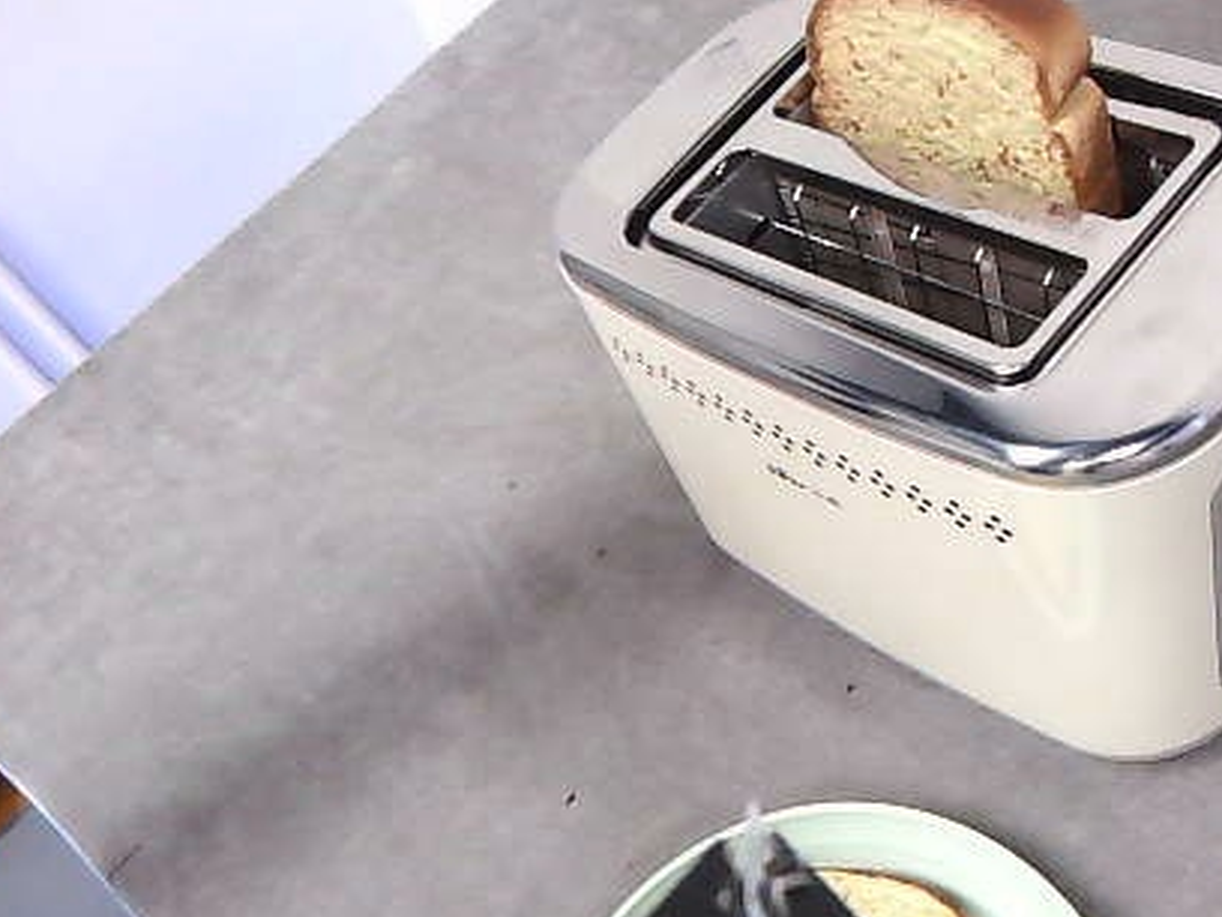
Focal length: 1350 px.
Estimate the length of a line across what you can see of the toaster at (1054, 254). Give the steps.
Real size ≈ 24.1 cm
Opposite edges: (792, 594), (1203, 63)
Apparent size = √((1203 − 792)² + (594 − 63)²) = 671 px
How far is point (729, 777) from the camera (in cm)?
53.3
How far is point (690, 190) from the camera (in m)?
0.457
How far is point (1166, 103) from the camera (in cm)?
40.6
